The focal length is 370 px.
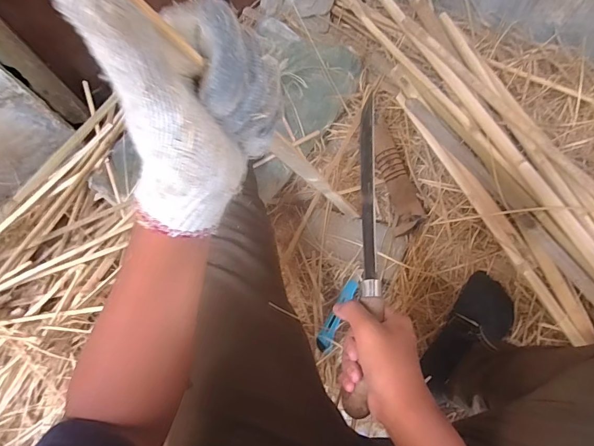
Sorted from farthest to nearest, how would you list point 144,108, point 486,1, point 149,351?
point 486,1
point 149,351
point 144,108

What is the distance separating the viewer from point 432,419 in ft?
1.018

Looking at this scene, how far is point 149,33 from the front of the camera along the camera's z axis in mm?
152

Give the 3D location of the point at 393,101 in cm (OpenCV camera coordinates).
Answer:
(22.7, -28.5, 85.4)

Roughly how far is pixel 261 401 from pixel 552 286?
0.502m

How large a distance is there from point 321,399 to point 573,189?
55.6 centimetres

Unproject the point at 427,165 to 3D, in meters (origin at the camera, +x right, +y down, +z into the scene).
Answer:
(0.275, -0.122, 0.763)

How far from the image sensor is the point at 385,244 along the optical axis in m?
0.732

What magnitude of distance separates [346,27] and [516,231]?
71.1 centimetres

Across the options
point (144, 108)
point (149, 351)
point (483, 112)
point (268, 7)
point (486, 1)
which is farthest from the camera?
point (268, 7)

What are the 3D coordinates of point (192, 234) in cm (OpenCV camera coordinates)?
(-6.7, 0.8, 24.8)

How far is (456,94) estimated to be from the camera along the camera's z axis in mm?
747

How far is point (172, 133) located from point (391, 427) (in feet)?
0.984

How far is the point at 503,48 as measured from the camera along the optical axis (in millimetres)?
819

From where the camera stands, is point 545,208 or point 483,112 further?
point 483,112

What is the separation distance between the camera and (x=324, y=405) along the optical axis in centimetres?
42.2

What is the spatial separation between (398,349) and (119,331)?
0.233m

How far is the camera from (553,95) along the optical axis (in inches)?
29.20

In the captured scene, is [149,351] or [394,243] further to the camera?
[394,243]

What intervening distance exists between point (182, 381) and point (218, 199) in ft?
0.543

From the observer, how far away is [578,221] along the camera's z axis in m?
0.580

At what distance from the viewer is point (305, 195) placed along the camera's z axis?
80.7 cm

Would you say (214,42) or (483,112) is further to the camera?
(483,112)
